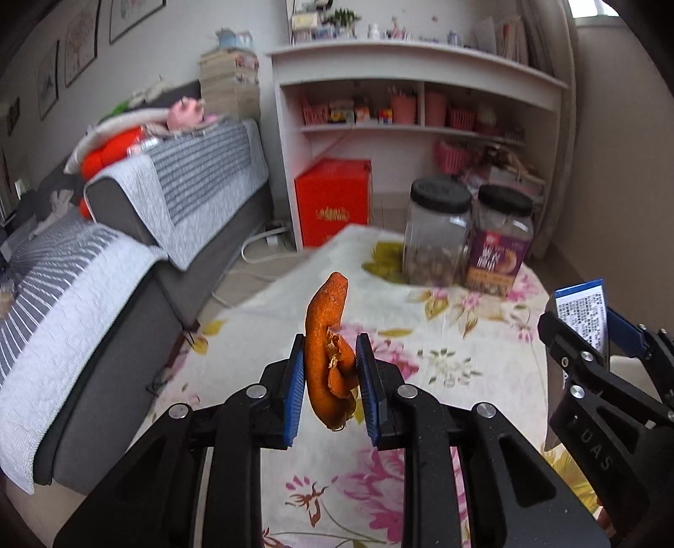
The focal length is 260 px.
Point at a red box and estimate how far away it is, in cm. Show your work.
Location: (333, 202)
Opposite edges: (297, 202), (370, 202)
Size in pixels = 370 - 297 = 73 px
Actual size ≈ 26.9 cm
Distance from the camera = focal length * actual size / size in pixels = 260 * 26.9 / 73 = 95.8 cm
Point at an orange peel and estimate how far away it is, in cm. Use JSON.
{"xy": [327, 358], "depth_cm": 10.0}
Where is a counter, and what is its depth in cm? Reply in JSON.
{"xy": [421, 358], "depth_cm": 31.3}
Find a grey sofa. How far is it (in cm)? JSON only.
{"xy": [127, 253], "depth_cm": 40.6}
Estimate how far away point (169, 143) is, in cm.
52.2
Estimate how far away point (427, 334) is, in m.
0.344
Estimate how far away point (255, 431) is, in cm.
6.2
